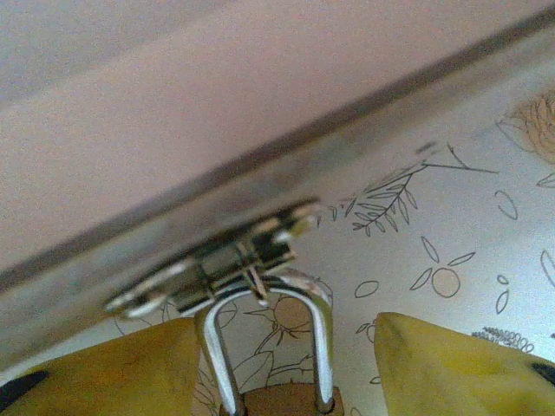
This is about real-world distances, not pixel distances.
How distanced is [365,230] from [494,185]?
0.156 feet

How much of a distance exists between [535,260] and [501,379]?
68mm

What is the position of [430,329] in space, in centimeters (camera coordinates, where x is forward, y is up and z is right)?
(7.9, -2.9, 3.5)

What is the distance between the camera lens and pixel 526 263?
0.109 m

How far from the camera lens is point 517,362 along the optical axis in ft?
0.209

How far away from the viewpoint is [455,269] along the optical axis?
0.356 feet

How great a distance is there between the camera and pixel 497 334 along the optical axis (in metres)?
0.105

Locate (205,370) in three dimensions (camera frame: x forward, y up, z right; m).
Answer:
(0.102, -0.049, -0.023)

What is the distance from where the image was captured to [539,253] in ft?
0.360

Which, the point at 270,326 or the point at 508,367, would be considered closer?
the point at 508,367

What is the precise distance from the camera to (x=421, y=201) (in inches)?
4.42

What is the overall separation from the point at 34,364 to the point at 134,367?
5.9 centimetres

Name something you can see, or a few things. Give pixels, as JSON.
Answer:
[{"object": "metal hasp", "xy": [230, 261]}, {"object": "padlock", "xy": [290, 401]}, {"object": "pink box", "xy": [218, 113]}]

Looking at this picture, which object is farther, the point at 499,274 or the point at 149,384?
the point at 499,274

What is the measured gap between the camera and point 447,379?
6.0 cm

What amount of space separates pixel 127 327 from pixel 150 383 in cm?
4.8

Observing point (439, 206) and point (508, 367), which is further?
point (439, 206)

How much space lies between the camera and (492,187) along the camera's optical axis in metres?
0.113
